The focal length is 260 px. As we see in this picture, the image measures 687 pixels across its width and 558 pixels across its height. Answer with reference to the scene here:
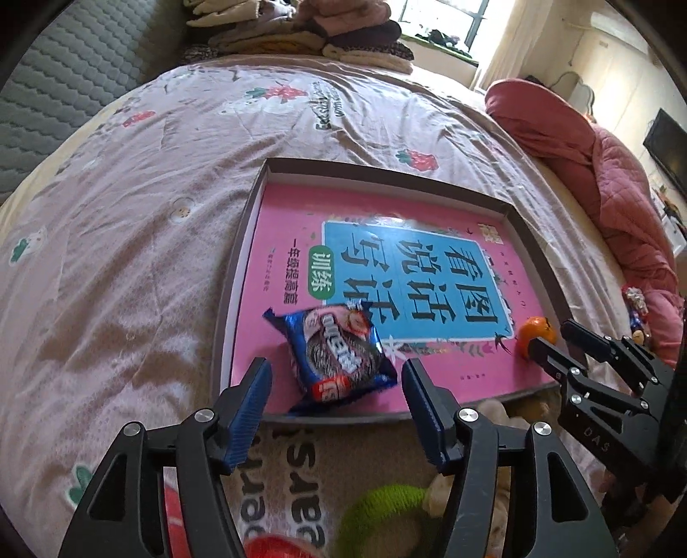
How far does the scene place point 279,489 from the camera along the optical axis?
0.116m

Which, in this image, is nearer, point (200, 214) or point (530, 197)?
point (200, 214)

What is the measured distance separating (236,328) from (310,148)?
0.245 metres

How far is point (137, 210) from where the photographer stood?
19.3 cm

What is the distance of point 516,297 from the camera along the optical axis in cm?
22.6

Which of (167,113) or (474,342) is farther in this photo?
(167,113)

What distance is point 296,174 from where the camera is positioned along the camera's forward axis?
243 mm

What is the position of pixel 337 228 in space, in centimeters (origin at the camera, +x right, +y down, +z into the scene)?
(-0.1, -5.8, 22.8)

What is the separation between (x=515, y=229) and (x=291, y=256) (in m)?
0.273

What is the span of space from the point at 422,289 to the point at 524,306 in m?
0.123

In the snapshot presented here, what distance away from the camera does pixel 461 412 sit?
0.241 ft

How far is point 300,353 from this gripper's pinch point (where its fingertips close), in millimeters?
20

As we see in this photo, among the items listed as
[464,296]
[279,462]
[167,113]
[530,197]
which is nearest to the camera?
[279,462]

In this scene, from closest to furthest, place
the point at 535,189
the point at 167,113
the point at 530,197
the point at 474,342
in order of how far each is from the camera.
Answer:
the point at 474,342, the point at 167,113, the point at 530,197, the point at 535,189

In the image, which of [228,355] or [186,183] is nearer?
[228,355]

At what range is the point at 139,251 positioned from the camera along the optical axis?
6.78 inches

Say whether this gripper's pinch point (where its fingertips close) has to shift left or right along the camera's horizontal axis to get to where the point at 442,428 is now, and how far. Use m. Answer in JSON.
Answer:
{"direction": "right", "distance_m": 0.032}

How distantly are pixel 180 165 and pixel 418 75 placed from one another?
111.8cm

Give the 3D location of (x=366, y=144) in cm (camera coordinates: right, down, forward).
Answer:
(3.8, -20.9, 32.5)

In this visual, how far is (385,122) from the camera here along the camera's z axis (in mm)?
382

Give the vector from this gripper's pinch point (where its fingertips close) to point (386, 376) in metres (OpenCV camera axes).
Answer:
(0.027, 0.012, 0.015)

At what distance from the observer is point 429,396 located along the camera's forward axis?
0.274 ft

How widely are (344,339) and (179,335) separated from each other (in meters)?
0.109

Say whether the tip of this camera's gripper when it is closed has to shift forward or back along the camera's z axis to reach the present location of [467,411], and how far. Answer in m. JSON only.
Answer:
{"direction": "back", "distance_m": 0.057}

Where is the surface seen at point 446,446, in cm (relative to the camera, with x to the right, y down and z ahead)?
(3.2, 4.5, 6.5)

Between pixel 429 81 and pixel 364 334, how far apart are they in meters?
1.135

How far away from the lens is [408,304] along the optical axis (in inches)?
7.72
